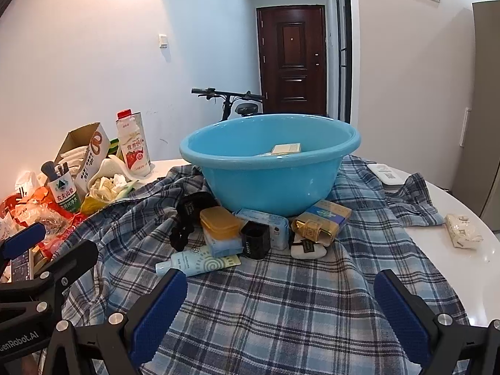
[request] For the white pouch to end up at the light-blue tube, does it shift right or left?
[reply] left
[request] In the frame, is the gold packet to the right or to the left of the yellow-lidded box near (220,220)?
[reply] right
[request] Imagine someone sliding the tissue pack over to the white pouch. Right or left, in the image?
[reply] left
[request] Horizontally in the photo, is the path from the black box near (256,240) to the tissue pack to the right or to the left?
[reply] right
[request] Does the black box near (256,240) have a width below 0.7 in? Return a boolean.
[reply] false
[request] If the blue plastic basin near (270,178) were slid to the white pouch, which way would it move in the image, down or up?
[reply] down
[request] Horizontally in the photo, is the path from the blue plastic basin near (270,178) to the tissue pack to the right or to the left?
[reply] right
